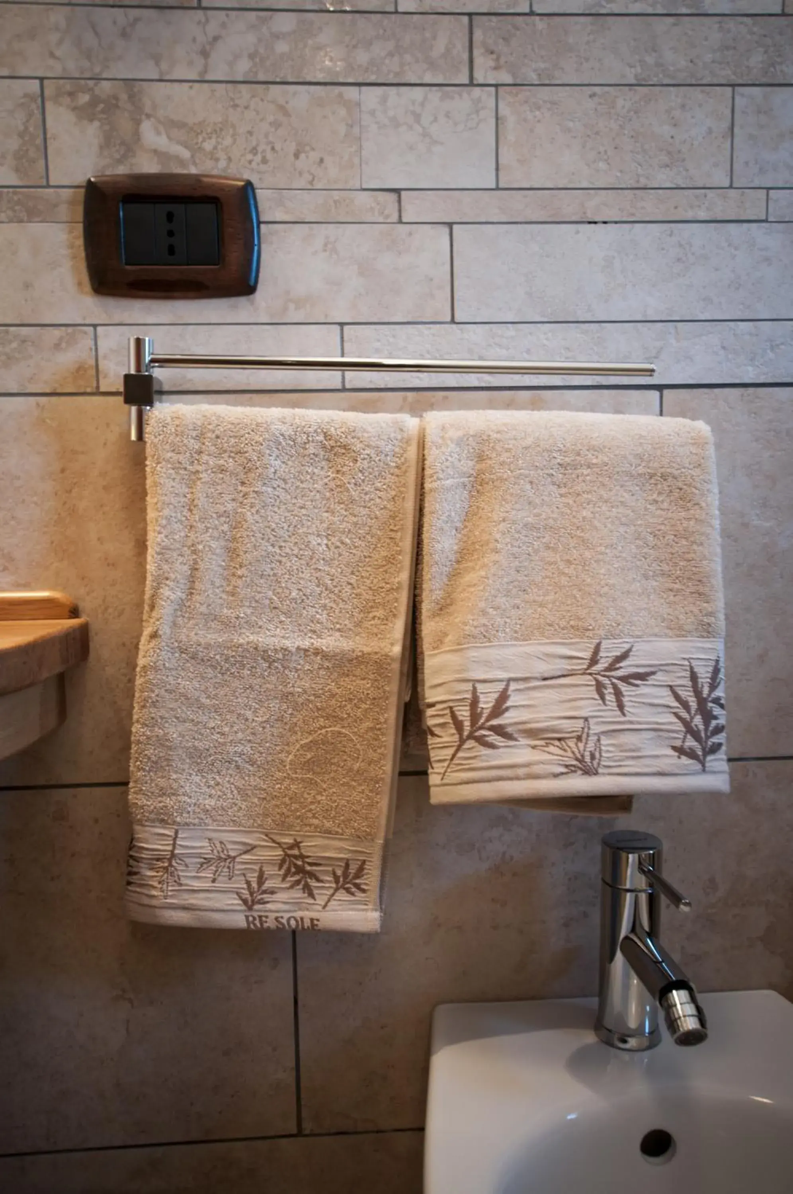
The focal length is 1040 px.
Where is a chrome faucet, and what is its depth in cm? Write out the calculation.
Pixel: (640, 952)
Endpoints: (626, 830), (652, 1047)
Size in the image = √((652 - 626)² + (1047 - 830)²) = 219 px
True size ≈ 14.9 cm
Distance from the camera = focal length · true size / size in the image = 1040 · 14.9 / 219 = 70.8 cm
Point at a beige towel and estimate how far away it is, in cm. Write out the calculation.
Pixel: (270, 664)
Endpoints: (249, 925), (288, 413)
Size in the image = √((288 - 249)² + (925 - 413)²) = 513 px
True size ≈ 33.5 cm
Distance from the camera = focal length · true size / size in the image = 1040 · 33.5 / 513 = 67.9 cm
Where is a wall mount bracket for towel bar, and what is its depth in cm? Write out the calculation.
Pixel: (152, 361)
Endpoints: (127, 375), (653, 368)
Size in the image = √((653 - 127)² + (375 - 368)²) = 526 px
True size ≈ 35.0 cm
Distance from the camera = focal length · true size / size in the image = 1040 · 35.0 / 526 = 69.2 cm
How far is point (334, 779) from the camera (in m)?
0.678
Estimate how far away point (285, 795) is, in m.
0.681
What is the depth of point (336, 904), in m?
0.682
